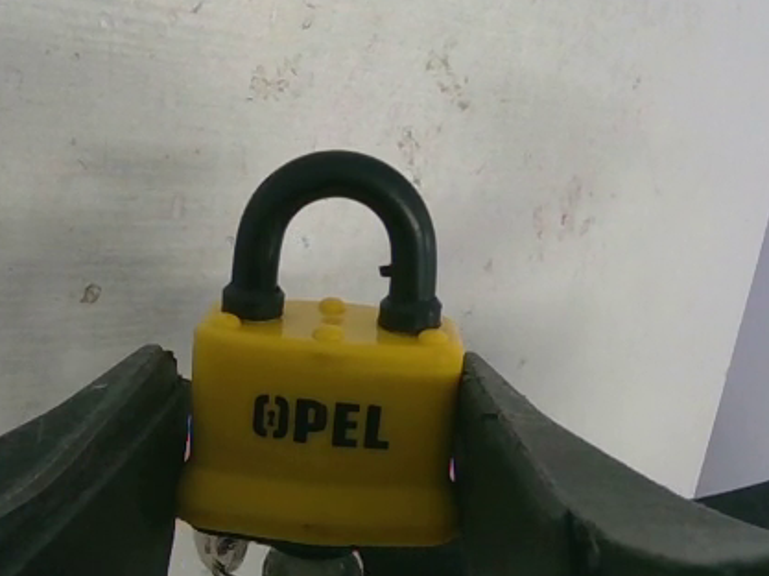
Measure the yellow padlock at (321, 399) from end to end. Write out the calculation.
Real size: about 6.3 cm
Endpoints: (315, 545), (333, 152)
Size in pixels = sqrt((333 - 315)^2 + (545 - 152)^2) = 393 px
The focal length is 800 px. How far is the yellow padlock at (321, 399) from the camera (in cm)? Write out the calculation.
Depth = focal length * real size / size in pixels = 800 * 6.3 / 393 = 12.8 cm
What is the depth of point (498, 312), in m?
0.334
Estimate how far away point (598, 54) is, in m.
0.337
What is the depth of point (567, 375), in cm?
39.0
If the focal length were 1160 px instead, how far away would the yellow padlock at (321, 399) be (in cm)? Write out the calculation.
Depth = focal length * real size / size in pixels = 1160 * 6.3 / 393 = 18.6 cm
